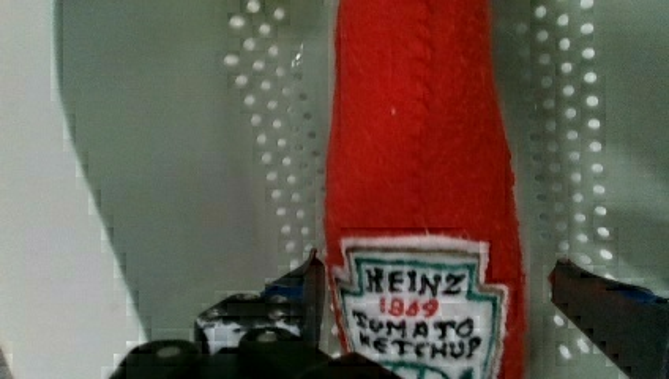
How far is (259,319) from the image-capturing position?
0.373 ft

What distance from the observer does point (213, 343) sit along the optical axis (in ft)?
0.36

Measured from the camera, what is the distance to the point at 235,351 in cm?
10.6

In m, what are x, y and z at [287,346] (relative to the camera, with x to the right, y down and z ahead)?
(-0.011, 0.033, 0.100)

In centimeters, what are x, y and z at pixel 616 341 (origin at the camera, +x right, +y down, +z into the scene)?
(7.5, 4.3, 13.5)

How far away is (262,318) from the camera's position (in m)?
0.12

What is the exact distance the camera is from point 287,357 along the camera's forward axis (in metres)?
0.10

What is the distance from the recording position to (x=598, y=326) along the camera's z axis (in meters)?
0.14

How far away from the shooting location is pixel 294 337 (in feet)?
0.34

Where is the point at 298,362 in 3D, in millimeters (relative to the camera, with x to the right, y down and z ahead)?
(-9, 34, 94)

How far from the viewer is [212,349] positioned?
0.353ft

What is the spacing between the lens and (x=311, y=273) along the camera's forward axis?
0.466 ft
